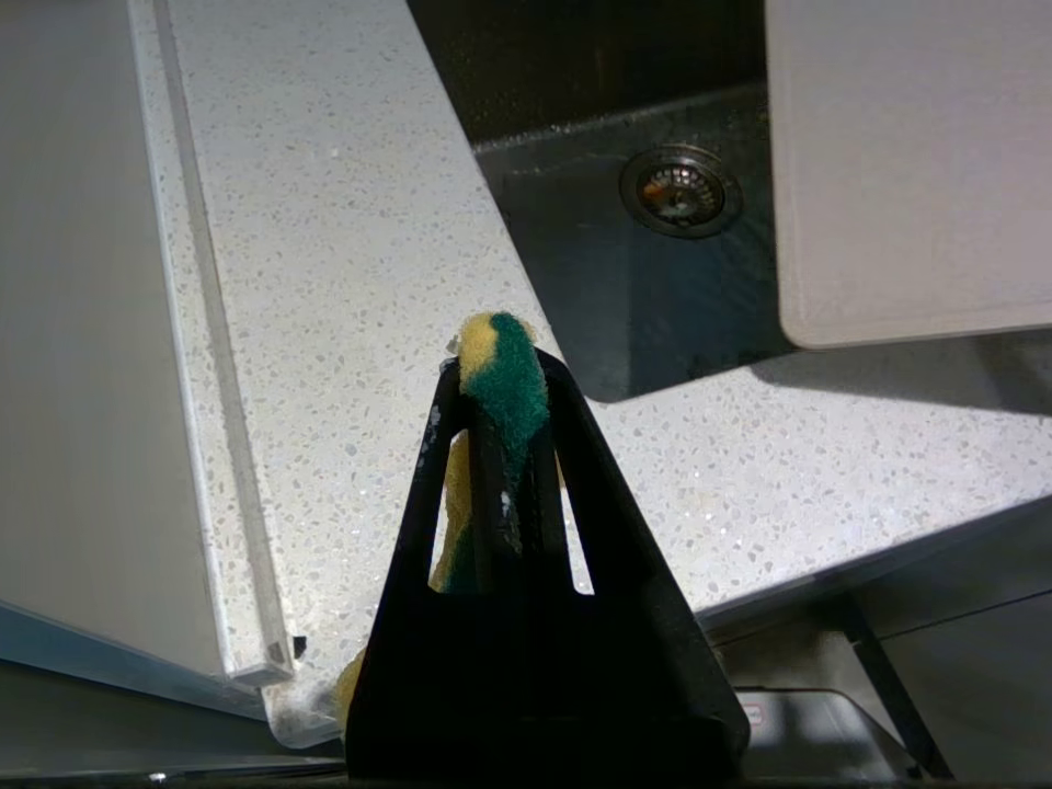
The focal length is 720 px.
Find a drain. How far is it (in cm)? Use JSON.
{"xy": [682, 193], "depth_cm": 69.8}
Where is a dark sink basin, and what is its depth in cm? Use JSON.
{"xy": [608, 91], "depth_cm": 69.9}
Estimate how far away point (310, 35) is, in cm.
46.8
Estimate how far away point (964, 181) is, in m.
0.288
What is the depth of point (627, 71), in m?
0.687
